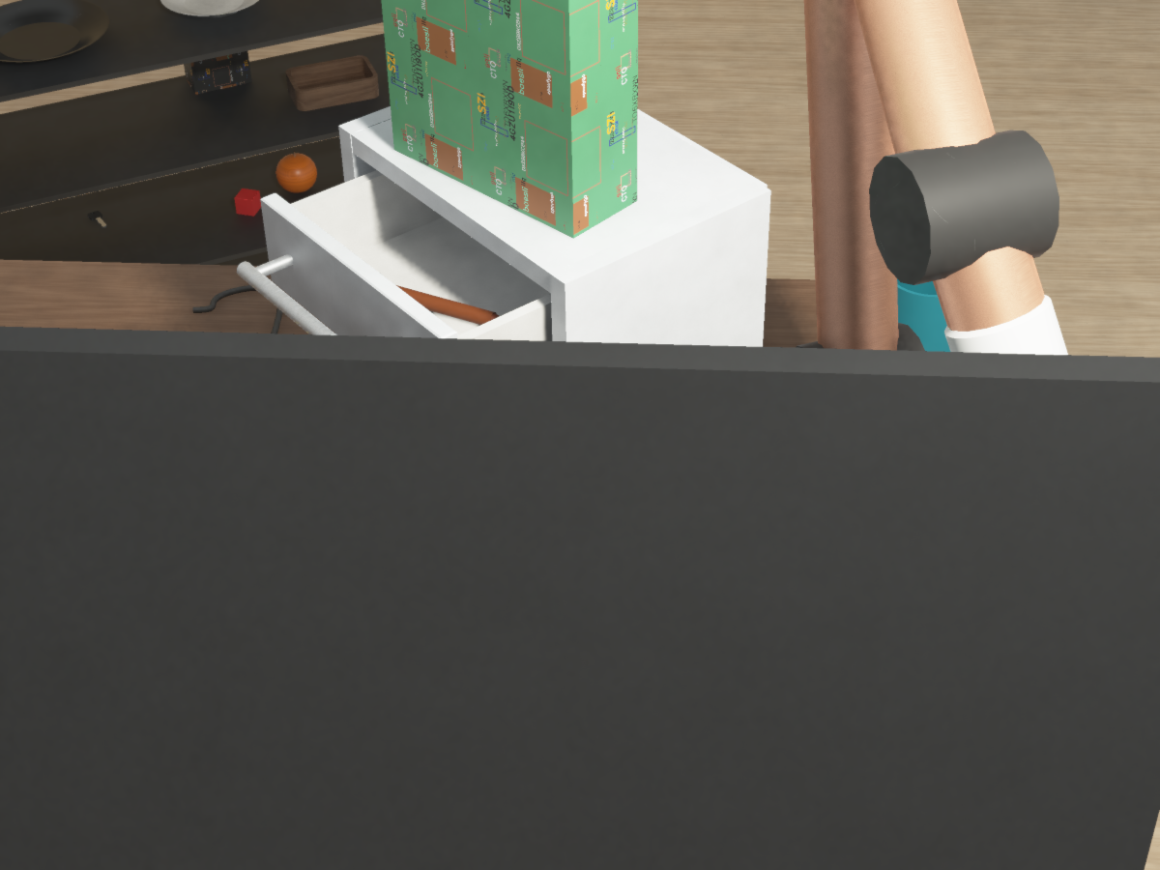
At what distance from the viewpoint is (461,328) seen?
1.278 m

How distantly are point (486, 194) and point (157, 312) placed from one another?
0.621 metres

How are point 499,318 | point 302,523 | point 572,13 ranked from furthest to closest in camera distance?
point 499,318 > point 572,13 > point 302,523

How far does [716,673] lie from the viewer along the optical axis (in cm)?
104.3

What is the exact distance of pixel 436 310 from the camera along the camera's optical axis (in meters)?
1.287

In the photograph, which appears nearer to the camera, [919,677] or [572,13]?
[919,677]

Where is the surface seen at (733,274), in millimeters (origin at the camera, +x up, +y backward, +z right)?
(106, -1269, 101)

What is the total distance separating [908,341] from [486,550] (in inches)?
22.88

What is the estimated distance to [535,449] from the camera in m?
0.955

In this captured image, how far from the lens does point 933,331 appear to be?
1650 mm

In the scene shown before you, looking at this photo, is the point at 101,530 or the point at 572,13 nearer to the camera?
the point at 101,530

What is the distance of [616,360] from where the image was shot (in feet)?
3.034

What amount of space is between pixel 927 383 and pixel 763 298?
39.7 centimetres

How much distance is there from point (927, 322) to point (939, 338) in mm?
21

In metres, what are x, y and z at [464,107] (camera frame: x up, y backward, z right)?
(0.208, -1.224, -0.073)

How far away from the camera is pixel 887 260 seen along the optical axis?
1198 millimetres

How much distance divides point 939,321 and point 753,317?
0.388 meters

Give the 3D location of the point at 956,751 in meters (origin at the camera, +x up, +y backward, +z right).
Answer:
(-0.176, -1.069, 0.209)

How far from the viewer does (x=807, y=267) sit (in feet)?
10.998

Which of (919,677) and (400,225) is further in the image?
(400,225)

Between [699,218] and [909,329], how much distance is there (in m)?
0.325

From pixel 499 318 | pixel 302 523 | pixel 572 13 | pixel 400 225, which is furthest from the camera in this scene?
pixel 400 225

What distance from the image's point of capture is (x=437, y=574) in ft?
3.320
